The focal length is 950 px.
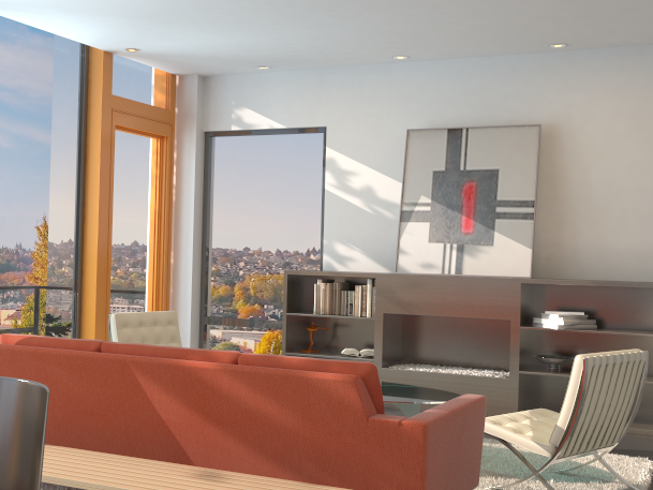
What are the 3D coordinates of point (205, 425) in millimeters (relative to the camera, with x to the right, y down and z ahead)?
(-550, 817, 4286)

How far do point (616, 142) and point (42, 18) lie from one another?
4.88 metres

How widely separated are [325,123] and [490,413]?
127 inches

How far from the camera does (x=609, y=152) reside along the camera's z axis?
8.30 m

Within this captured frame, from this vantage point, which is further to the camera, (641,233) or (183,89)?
(183,89)

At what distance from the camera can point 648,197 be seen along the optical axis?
817 cm

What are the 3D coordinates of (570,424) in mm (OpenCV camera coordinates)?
(1252, 921, 4998)

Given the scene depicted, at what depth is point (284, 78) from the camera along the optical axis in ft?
31.3

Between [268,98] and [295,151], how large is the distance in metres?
0.62

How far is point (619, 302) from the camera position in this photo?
318 inches

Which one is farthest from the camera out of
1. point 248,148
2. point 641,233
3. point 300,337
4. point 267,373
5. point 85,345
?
point 248,148

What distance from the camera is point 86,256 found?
28.5 ft

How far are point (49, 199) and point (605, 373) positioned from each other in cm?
517

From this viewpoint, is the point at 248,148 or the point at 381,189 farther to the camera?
the point at 248,148

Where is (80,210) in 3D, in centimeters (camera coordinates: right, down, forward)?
(-227, -32, 866)

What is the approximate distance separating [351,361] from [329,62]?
18.0 feet

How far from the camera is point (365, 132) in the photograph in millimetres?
9171

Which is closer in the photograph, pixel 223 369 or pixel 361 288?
pixel 223 369

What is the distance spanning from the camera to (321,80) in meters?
9.37

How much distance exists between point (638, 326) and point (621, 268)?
521mm

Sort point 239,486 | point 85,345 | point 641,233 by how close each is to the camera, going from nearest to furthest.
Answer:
point 239,486, point 85,345, point 641,233

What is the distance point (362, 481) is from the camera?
4021 mm

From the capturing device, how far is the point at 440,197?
861cm
